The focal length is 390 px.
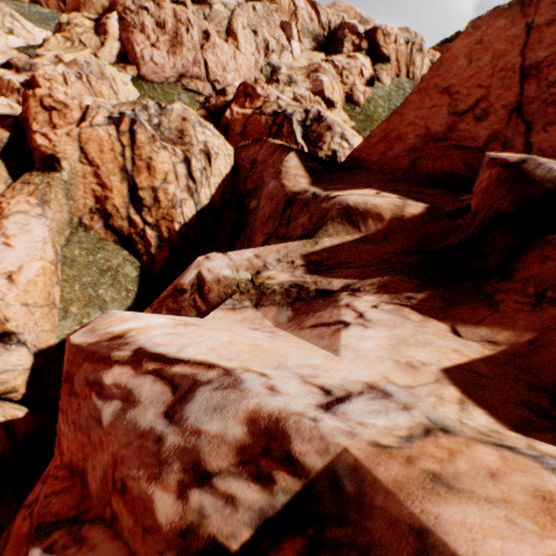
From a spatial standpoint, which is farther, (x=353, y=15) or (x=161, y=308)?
(x=353, y=15)

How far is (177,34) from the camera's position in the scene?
104 ft

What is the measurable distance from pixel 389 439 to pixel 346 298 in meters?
5.86

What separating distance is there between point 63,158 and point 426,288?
18766 mm

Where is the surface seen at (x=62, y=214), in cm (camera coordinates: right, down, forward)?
(-1097, -320, 1911)

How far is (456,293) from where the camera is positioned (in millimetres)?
9419

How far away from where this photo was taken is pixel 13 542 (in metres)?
7.10

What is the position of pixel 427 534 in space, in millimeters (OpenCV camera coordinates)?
(1058, 1838, 2821)

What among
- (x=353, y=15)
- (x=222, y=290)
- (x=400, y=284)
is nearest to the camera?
(x=400, y=284)

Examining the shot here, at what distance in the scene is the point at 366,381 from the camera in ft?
18.9

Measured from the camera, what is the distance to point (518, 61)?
20.7 m

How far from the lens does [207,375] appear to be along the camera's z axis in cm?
536

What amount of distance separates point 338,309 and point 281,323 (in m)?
1.92

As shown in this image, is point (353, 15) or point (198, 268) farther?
point (353, 15)

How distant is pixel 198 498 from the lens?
395 centimetres

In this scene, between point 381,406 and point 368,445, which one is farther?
point 381,406

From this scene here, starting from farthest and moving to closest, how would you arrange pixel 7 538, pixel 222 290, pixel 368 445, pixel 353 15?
pixel 353 15 > pixel 222 290 > pixel 7 538 > pixel 368 445

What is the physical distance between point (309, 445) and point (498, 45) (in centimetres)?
2514

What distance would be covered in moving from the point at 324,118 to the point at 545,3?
13.0 meters

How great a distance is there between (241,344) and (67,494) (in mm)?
3281

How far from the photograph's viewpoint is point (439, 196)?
16430 mm

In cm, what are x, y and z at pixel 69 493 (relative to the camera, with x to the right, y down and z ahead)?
(-289, 299, 514)

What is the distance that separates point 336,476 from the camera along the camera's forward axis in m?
3.78
